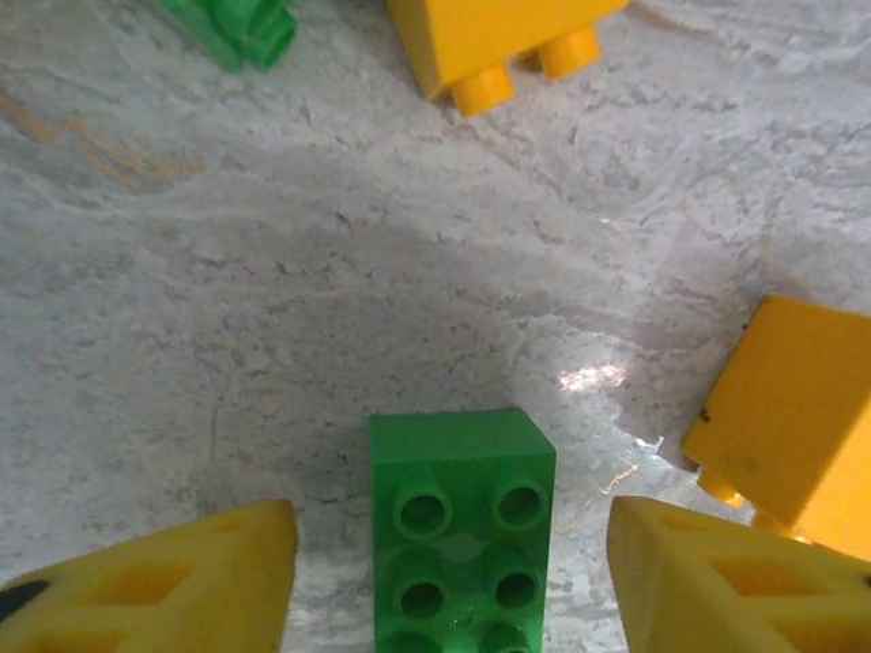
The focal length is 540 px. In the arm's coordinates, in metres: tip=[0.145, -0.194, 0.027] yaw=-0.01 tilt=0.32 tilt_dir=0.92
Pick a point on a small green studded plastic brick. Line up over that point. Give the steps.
Small green studded plastic brick: at (460, 470)
Where the gripper would land: (449, 528)
Offset right in the image ~ 0.001 m
Offset up in the image ~ 0.012 m
Image right, in the arm's axes = (cos(yaw), sin(yaw)) = (cos(-0.01), sin(-0.01)) = (1.000, -0.010)
Image up, in the arm's axes = (-sin(yaw), cos(yaw)) = (0.010, 1.000)
Move = offset right * image right + offset up * image up = 0.001 * (1.000, -0.010) + 0.012 * (0.010, 1.000) = (0.001, 0.012) m
Target = tip + move = (0.145, -0.194) + (0.001, 0.012) = (0.146, -0.182) m
Distance to move = sqrt(0.001**2 + 0.012**2) = 0.012 m
Already lined up (within 0.02 m)? 0.012 < 0.02, so yes
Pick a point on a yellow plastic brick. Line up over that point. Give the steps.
Yellow plastic brick: at (504, 41)
Where the gripper would land: (449, 528)
Offset right in the image ~ 0.007 m
Offset up in the image ~ 0.077 m
Image right, in the arm's axes = (cos(yaw), sin(yaw)) = (cos(-0.01), sin(-0.01)) = (1.000, -0.010)
Image up, in the arm's axes = (-sin(yaw), cos(yaw)) = (0.010, 1.000)
Move = offset right * image right + offset up * image up = 0.007 * (1.000, -0.010) + 0.077 * (0.010, 1.000) = (0.008, 0.077) m
Target = tip + move = (0.145, -0.194) + (0.008, 0.077) = (0.153, -0.117) m
Distance to move = sqrt(0.008**2 + 0.077**2) = 0.077 m
Already lined up (within 0.02 m)? 0.077 >= 0.02, so no
